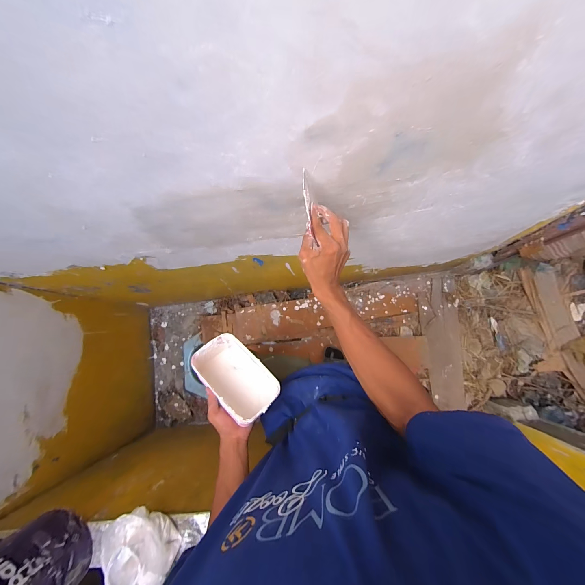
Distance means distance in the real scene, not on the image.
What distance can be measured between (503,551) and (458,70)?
0.433 meters

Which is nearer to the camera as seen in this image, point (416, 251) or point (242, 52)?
point (242, 52)

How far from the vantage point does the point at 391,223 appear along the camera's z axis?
2.263 ft

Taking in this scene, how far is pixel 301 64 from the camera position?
26.2 centimetres

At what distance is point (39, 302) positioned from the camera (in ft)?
2.817

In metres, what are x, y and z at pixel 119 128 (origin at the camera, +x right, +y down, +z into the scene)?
(-0.209, -0.198, 0.321)

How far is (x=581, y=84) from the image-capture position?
32.9cm

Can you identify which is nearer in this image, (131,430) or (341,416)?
(341,416)

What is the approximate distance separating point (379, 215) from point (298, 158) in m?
0.302

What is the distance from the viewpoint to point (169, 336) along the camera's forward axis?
141.3cm

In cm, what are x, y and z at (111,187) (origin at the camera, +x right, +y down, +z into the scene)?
(-29.7, -17.1, 43.5)

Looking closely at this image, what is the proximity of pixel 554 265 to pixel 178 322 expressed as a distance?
82.19 inches

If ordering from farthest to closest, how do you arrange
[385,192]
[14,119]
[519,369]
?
[519,369], [385,192], [14,119]

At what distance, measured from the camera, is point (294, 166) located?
0.423 m

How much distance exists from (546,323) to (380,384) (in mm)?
1604

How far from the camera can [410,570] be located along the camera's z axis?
0.177 m

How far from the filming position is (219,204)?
0.517m

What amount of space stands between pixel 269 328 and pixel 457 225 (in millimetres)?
906

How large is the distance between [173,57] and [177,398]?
1.433 m

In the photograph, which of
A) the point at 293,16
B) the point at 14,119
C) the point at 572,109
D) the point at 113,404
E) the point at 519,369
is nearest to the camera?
the point at 293,16

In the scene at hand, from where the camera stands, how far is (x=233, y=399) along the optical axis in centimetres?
58.9

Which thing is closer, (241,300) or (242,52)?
(242,52)

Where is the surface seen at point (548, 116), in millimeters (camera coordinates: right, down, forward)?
(365, -250, 378)
